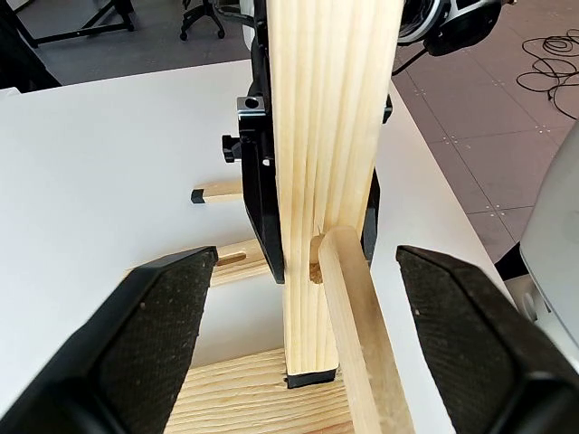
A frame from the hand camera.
(1) the depth at the round crossbar at pixel [353, 306], in cm?
Solution: 9.7 cm
(2) what is distance of the surface at [78, 269] to the camera
Give it in cm.
Solution: 29.5 cm
(3) I'd like to know the distance between the round crossbar at pixel [353, 306] and the surface at [308, 332]. Give it in cm.
Solution: 7.5 cm
